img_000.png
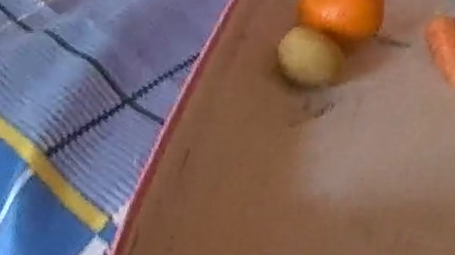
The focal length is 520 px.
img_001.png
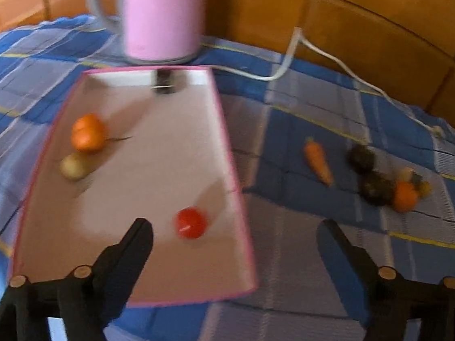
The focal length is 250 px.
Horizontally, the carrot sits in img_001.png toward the right.
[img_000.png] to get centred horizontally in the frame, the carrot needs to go left.
